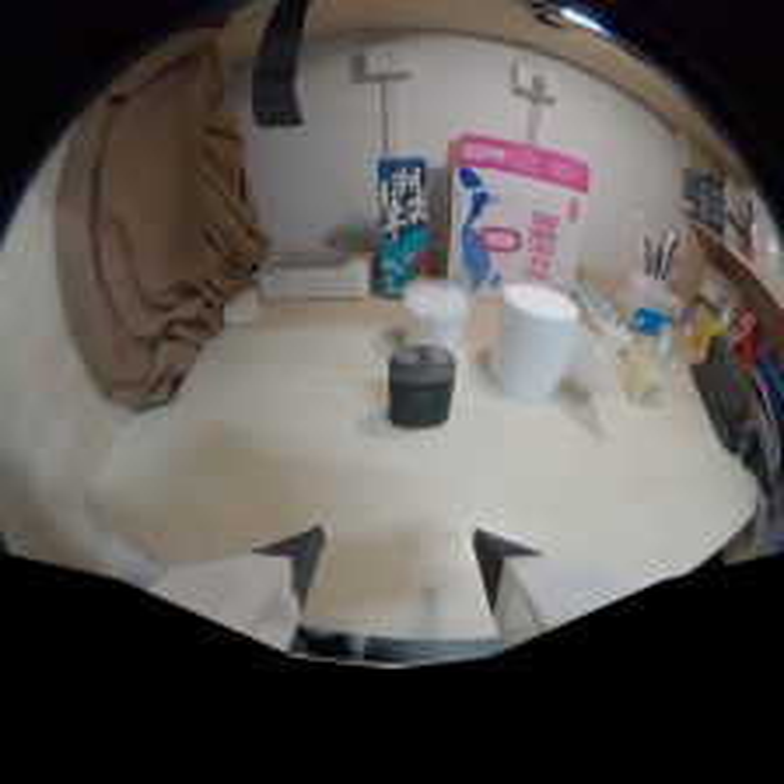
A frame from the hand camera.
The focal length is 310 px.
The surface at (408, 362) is 8 cm above the table.
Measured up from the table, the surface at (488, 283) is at 4 cm.
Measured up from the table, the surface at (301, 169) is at 23 cm.
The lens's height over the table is 22 cm.
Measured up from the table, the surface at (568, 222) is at 17 cm.
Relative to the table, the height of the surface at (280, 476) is 0 cm.
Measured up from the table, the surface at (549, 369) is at 5 cm.
